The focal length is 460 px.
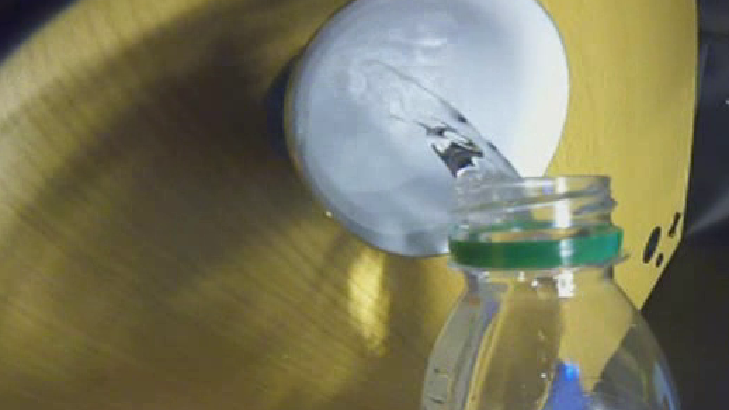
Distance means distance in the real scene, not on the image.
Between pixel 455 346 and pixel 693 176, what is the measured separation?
0.54 meters

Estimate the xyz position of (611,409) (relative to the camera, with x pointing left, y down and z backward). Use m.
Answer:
(-0.043, 0.042, -0.064)

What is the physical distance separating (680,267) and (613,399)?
50.2cm

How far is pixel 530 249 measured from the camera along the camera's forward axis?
0.07 meters

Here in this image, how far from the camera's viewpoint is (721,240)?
40.0cm

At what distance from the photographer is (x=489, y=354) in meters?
0.08

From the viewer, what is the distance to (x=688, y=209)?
0.45 m

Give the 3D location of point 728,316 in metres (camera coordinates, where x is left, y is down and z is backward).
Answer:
(-0.398, 0.128, -0.361)

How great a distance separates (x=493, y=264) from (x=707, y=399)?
0.47 m

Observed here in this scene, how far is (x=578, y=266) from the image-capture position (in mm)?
71

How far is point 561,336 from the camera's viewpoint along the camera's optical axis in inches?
2.80

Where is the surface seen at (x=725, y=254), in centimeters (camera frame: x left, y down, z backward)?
(-40.7, 4.7, -39.0)

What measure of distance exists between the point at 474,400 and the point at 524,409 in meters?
0.01

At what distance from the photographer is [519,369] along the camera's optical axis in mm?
72

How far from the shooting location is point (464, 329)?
0.08m

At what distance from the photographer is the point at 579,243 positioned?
0.07m
